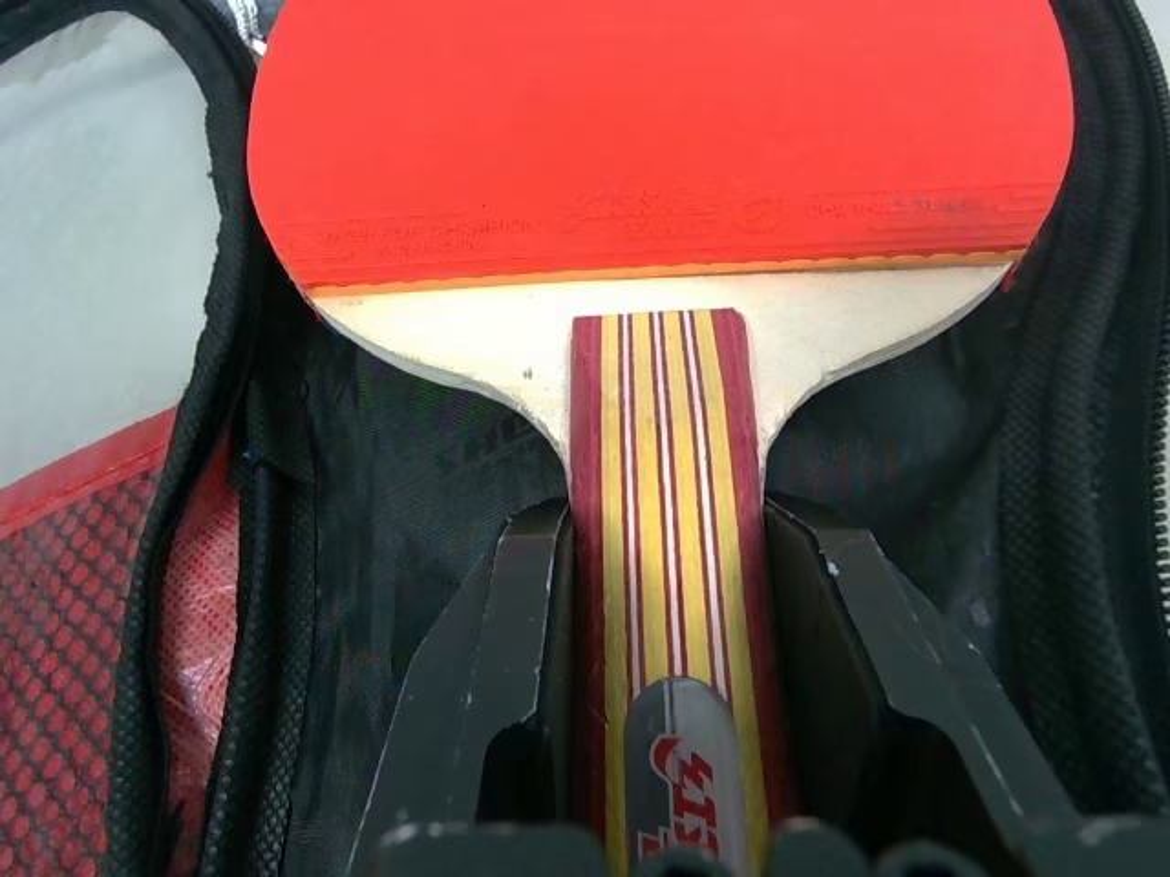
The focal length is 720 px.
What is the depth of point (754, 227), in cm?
11.0
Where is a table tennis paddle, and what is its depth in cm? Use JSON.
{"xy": [635, 220], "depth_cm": 11.1}
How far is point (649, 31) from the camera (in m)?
0.119
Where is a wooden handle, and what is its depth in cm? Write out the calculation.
Location: (668, 510)
Edges: (580, 597), (766, 590)
Size in pixels = sqrt((766 - 580)^2 + (597 - 590)^2) = 186 px
Physical size ≈ 2.2 cm
Distance = focal length * physical size / size in pixels = 720 * 2.2 / 186 = 8.5 cm
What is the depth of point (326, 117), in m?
0.118
